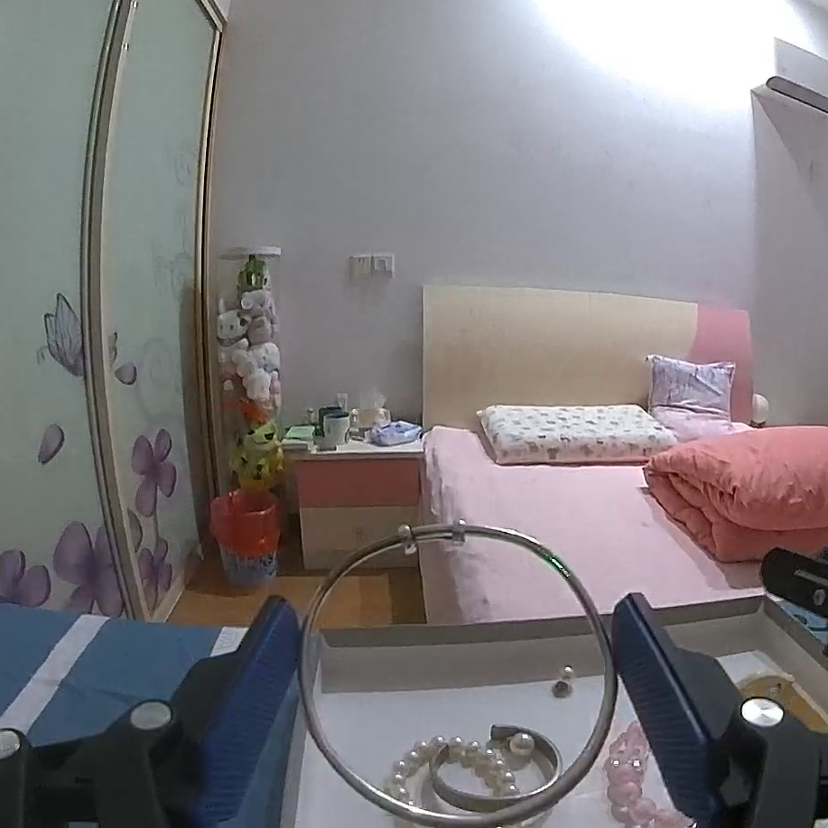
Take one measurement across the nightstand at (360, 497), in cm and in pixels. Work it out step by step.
Actual span ≈ 37.8 cm
Edges: (352, 440), (368, 543)
Apparent span = √((368 − 352)² + (543 − 440)²) = 104 px
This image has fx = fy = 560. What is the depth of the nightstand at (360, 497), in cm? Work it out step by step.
Depth = focal length × actual span ÷ apparent span = 560 × 37.8 ÷ 104 = 203.5 cm
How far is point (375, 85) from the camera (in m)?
1.86
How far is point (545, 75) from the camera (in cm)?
191.9
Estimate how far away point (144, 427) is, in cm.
153.0
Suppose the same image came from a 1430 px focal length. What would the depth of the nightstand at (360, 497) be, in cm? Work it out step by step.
Depth = focal length × actual span ÷ apparent span = 1430 × 37.8 ÷ 104 = 519.7 cm
